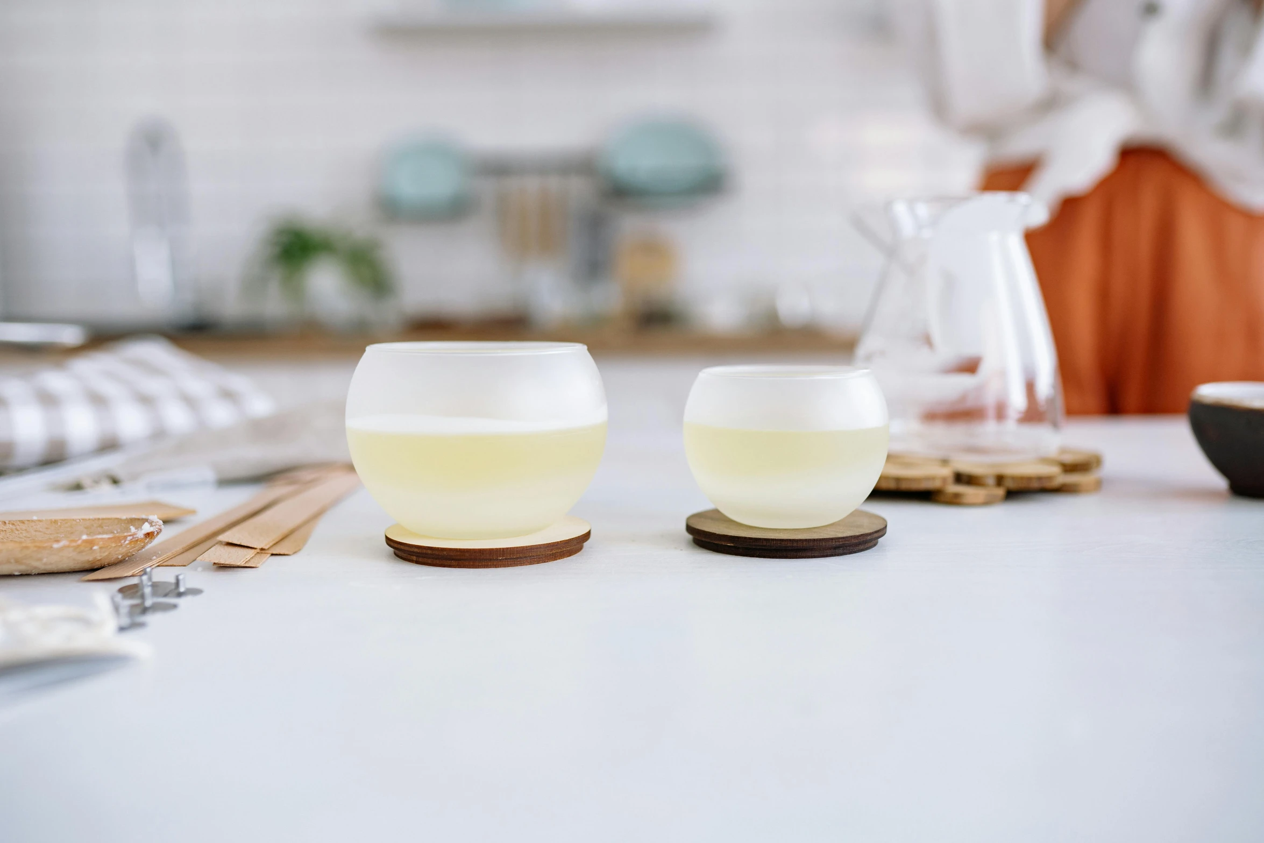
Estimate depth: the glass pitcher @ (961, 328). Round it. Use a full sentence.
The glass pitcher @ (961, 328) appears at a camera distance of 83 centimetres.
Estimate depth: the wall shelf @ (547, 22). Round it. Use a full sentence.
The wall shelf @ (547, 22) appears at a camera distance of 274 centimetres.
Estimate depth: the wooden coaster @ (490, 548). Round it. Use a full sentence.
The wooden coaster @ (490, 548) appears at a camera distance of 65 centimetres.
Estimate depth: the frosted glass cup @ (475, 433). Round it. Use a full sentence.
The frosted glass cup @ (475, 433) appears at a camera distance of 64 centimetres.
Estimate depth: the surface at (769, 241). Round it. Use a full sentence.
The surface at (769, 241) appears at a camera distance of 292 centimetres.
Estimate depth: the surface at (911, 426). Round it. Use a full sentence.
The surface at (911, 426) appears at a camera distance of 88 centimetres.
